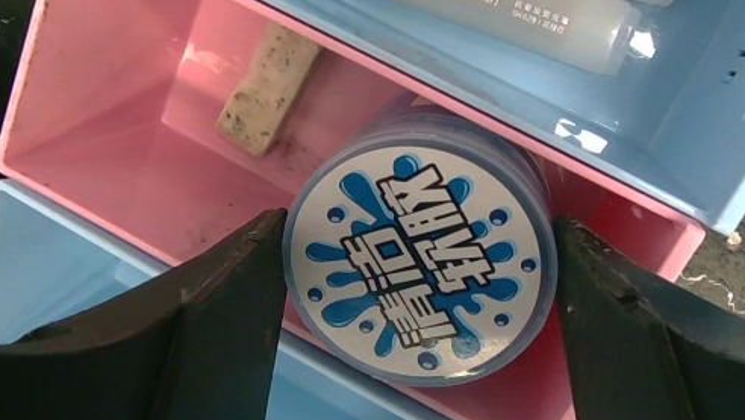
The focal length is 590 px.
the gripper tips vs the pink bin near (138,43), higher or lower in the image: lower
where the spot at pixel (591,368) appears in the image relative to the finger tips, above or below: below
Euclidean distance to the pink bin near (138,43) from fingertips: 11 cm
